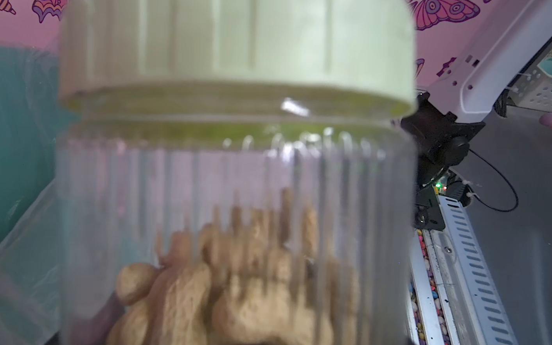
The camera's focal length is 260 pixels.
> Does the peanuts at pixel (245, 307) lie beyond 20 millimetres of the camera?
yes
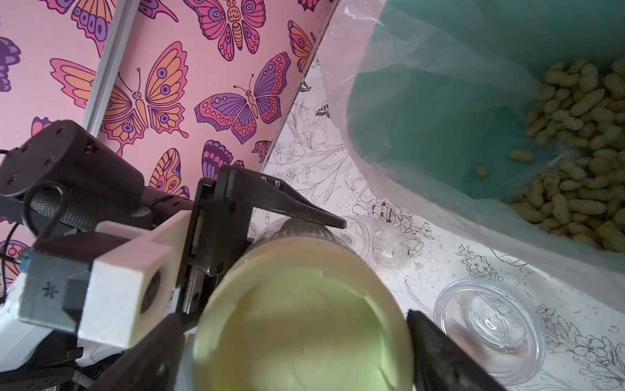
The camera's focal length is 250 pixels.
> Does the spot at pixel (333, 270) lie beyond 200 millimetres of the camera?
no
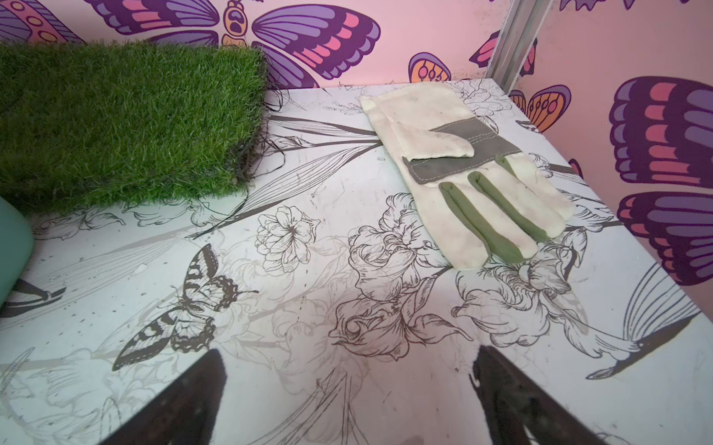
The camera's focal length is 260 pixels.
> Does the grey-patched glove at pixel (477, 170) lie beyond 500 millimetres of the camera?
no
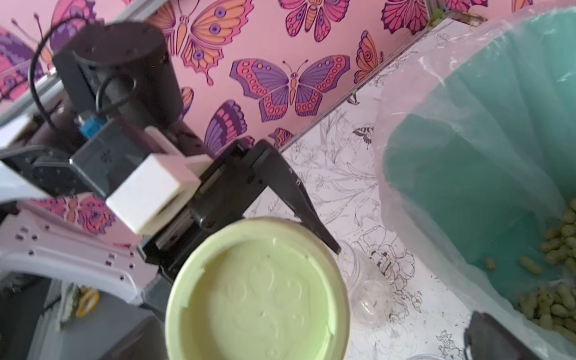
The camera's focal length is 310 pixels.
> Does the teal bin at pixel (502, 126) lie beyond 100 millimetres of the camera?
yes
